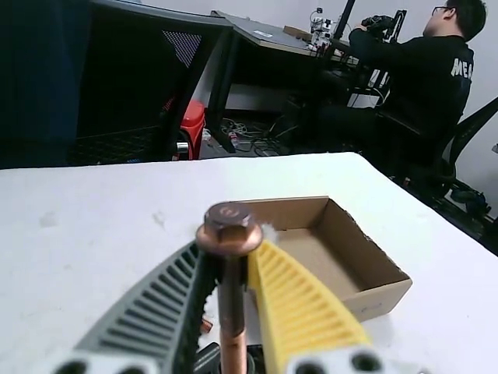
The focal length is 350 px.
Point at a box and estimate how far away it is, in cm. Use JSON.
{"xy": [322, 237], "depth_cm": 45.5}
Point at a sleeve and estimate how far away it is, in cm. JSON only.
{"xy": [384, 56], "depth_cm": 159.8}
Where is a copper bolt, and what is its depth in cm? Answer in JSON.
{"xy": [230, 234], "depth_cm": 11.0}
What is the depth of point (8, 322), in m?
0.26
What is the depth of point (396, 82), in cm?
163.2
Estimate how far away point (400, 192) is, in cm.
64.6
